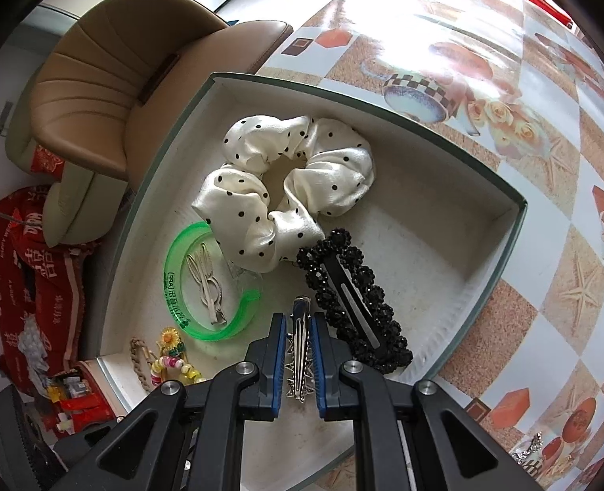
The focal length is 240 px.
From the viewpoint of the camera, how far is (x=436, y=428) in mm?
45

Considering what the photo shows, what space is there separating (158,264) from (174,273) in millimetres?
33

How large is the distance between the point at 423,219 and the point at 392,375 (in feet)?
0.28

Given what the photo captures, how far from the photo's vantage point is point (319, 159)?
0.11 m

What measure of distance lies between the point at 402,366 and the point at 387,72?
186mm

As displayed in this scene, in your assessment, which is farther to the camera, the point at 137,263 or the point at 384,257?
the point at 137,263

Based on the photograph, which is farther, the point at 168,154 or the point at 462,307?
the point at 168,154

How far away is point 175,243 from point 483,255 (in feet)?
0.61

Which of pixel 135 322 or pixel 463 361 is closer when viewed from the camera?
pixel 463 361

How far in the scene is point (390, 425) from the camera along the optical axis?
0.05 metres

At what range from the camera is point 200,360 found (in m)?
0.15

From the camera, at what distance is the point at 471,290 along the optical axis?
9.2 centimetres

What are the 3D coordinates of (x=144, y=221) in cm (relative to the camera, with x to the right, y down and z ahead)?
(-12.4, -2.1, 16.3)

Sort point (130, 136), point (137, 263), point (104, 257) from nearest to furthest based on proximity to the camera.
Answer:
point (137, 263) < point (130, 136) < point (104, 257)

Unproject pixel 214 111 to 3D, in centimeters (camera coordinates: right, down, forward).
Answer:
(-6.5, -10.3, 15.7)

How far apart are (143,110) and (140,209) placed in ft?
1.71

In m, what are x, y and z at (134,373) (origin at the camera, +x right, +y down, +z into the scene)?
(-0.178, 0.133, 0.186)

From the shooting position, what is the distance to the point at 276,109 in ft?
0.46

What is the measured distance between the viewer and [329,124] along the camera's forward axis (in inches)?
4.77

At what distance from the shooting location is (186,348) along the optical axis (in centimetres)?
15.7

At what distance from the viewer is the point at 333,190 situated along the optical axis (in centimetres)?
10.7

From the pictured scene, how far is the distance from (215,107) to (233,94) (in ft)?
0.06

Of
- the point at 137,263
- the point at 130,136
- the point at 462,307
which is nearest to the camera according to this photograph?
the point at 462,307
